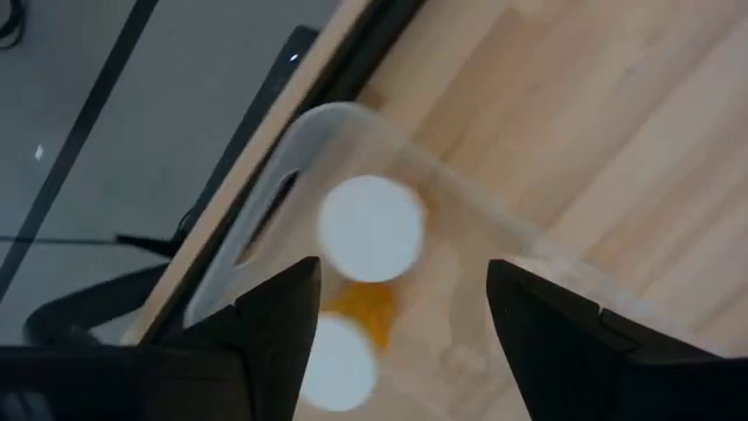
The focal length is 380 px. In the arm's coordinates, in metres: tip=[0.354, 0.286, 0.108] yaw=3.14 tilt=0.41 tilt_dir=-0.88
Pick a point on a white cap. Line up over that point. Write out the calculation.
White cap: at (373, 228)
Where the gripper would land: (447, 239)
Gap right in the picture ~ -0.024 m
Gap up in the picture ~ 0.012 m
Picture right, in the arm's axes = (cos(yaw), sin(yaw)) = (cos(3.14), sin(3.14)) = (-1.000, 0.002)
Picture up, in the arm's axes = (-sin(yaw), cos(yaw)) = (-0.002, -1.000)
Move = gap right * picture right + gap up * picture up = -0.024 * (-1.000, 0.002) + 0.012 * (-0.002, -1.000) = (0.024, -0.012) m
New position = tip + move = (0.354, 0.286) + (0.024, -0.012) = (0.378, 0.274) m
Distance to move = sqrt(0.024**2 + (-0.012)**2) = 0.027 m
Lined up already (within 0.02 m)? 0.027 >= 0.02, so no
